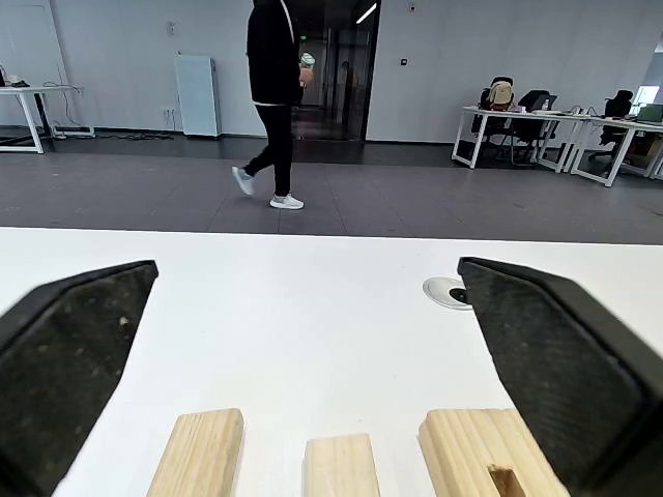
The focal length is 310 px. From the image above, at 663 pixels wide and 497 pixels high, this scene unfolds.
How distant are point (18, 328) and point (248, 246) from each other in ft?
1.34

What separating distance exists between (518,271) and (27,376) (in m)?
0.10

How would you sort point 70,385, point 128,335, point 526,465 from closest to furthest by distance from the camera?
point 70,385 → point 128,335 → point 526,465

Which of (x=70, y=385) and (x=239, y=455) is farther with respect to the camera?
(x=239, y=455)

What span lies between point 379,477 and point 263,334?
152 millimetres

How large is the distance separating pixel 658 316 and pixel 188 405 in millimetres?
502

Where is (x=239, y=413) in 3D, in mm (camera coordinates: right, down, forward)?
(-54, 97, 197)

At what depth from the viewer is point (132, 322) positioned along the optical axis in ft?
0.28

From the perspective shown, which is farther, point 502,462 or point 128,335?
point 502,462

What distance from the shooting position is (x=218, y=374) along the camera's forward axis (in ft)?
0.81

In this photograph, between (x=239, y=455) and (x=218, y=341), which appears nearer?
(x=239, y=455)

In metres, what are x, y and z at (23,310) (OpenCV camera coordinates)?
(-0.055, 0.009, 0.056)

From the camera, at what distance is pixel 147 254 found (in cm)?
41.9

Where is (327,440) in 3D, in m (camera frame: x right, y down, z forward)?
(0.001, 0.106, 0.182)

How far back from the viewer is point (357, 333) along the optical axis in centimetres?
30.0

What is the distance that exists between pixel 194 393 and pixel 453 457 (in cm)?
17.6

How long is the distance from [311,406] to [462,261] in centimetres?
17.6

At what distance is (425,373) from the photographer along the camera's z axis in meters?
0.26

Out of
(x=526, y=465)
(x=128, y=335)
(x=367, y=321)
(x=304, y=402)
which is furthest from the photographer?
(x=367, y=321)

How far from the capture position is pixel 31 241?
1.425 feet

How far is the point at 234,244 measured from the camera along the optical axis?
460mm

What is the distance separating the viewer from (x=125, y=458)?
0.607 feet

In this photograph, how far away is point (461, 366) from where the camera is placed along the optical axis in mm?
271
